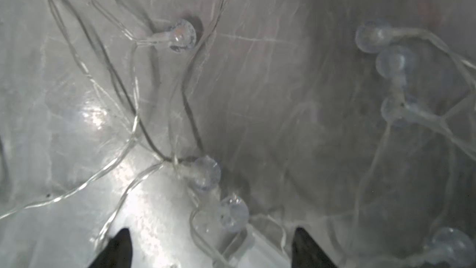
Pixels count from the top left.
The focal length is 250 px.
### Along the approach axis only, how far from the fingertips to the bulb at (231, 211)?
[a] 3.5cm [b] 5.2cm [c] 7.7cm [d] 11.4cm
a

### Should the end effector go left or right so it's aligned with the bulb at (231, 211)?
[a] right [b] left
a

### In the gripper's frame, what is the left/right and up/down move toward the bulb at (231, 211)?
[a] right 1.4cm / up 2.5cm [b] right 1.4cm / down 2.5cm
b

